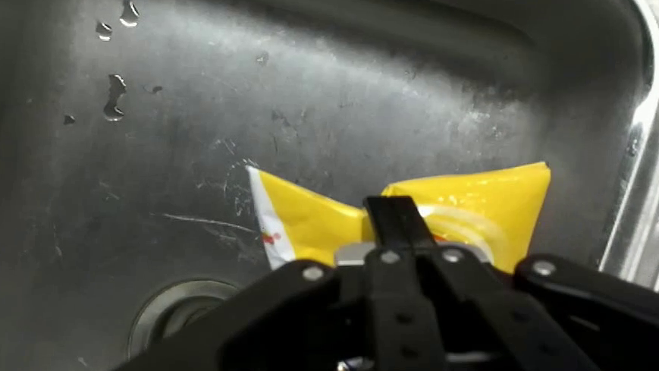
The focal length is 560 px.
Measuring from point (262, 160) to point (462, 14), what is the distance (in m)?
0.158

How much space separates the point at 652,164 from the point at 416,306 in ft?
0.672

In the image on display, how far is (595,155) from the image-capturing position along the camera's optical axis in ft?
0.945

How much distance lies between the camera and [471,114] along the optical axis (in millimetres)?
370

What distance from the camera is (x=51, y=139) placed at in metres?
0.376

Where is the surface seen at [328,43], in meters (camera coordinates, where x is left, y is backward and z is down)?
(0.001, -0.369, -0.094)

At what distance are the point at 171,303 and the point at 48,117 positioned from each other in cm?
15.6

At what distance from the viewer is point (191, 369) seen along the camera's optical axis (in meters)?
0.091

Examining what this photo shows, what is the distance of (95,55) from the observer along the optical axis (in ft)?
1.220

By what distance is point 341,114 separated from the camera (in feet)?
1.220

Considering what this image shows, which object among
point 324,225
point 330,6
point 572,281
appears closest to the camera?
point 572,281

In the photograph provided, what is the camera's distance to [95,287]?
1.256 ft

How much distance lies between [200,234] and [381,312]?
0.970 feet

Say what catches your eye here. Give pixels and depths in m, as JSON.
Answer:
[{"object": "drain", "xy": [178, 305], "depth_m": 0.384}]

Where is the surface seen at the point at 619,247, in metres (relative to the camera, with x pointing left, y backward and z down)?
(-0.131, -0.265, 0.028)

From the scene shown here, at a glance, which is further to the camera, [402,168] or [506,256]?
[402,168]

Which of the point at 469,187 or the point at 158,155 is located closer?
the point at 469,187

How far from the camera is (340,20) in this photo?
36.6cm
